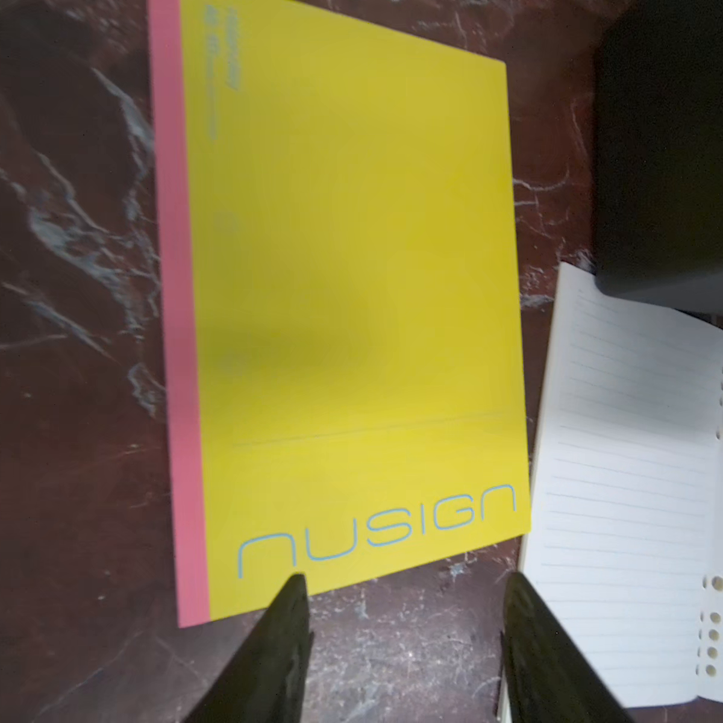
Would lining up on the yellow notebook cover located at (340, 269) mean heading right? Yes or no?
no

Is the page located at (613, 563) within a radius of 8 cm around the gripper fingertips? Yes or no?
no

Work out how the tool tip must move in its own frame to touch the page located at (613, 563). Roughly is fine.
The TCP reaches the page located at (613, 563) after a tool-frame translation of 11 cm right, 10 cm down and 9 cm forward.

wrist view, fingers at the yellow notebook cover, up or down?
In the gripper's camera frame, the direction toward the yellow notebook cover is up.

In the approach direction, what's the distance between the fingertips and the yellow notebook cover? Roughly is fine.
The approach-axis offset between the TCP and the yellow notebook cover is 10 cm.

